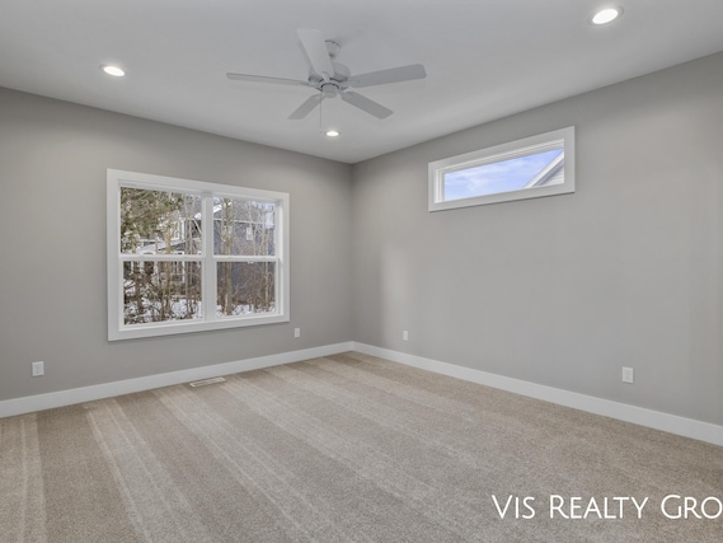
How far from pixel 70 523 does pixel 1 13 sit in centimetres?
287

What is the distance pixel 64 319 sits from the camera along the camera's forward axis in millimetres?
3574

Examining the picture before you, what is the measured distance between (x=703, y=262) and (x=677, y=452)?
1.35 meters

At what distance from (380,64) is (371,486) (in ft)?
9.42

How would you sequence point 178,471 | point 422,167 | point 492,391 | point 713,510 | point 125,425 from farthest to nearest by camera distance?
point 422,167 > point 492,391 > point 125,425 > point 178,471 > point 713,510

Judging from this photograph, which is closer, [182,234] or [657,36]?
[657,36]

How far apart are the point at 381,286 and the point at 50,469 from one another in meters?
3.72

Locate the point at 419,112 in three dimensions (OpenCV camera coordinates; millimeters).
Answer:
(579, -1562, 3776)

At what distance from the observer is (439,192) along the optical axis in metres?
4.56

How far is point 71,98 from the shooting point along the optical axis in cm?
351

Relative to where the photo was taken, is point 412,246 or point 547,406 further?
point 412,246

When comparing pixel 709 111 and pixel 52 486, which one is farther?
pixel 709 111

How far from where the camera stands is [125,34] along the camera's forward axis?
8.34 feet

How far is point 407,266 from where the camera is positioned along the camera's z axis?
194 inches

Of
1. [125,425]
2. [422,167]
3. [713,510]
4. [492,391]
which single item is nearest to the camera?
[713,510]

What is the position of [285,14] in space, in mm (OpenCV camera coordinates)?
(-450, -1526, 2307)

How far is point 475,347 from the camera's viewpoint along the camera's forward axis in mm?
4176

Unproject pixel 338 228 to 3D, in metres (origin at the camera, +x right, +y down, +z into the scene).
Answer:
(-0.32, -0.62, 5.59)

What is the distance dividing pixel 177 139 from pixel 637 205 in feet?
14.6

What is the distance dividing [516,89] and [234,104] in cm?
253

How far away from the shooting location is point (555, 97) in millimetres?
3403

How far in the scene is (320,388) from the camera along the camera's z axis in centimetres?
400

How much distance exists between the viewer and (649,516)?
6.31ft
